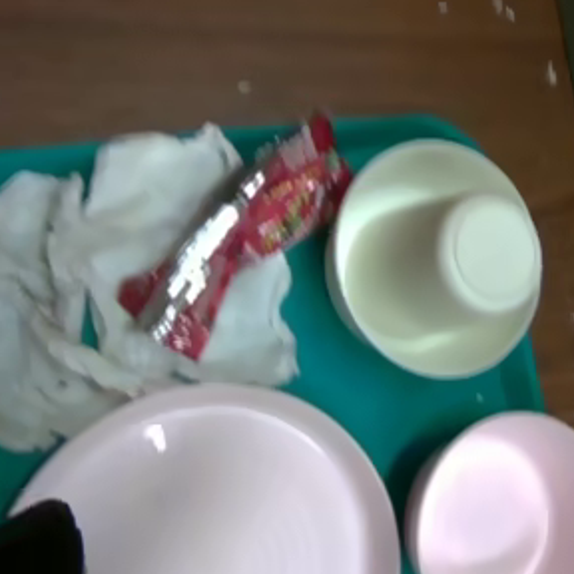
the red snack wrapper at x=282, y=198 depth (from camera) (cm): 30.9
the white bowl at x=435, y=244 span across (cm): 10.1
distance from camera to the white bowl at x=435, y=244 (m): 0.287
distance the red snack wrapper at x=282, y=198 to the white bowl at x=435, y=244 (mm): 78
